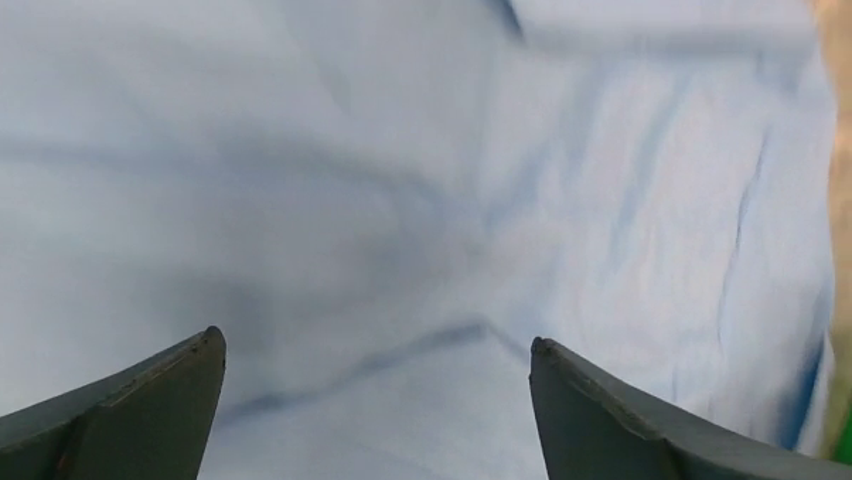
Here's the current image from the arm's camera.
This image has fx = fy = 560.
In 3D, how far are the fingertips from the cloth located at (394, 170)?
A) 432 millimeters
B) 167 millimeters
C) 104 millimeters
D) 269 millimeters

C) 104 millimeters

